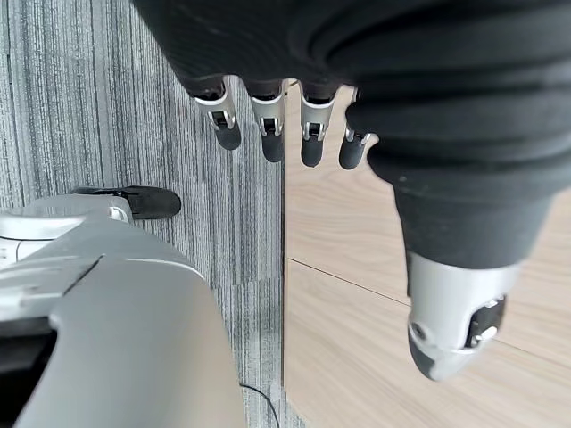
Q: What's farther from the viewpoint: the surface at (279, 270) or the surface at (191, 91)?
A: surface at (279, 270)
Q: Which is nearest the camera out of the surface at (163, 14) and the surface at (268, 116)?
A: surface at (163, 14)
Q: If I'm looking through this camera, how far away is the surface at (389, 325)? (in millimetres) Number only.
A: 486
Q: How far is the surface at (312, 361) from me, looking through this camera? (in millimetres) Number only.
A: 697
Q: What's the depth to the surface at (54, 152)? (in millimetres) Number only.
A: 484
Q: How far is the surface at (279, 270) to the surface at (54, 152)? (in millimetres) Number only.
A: 538
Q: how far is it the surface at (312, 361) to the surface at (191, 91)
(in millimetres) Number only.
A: 699
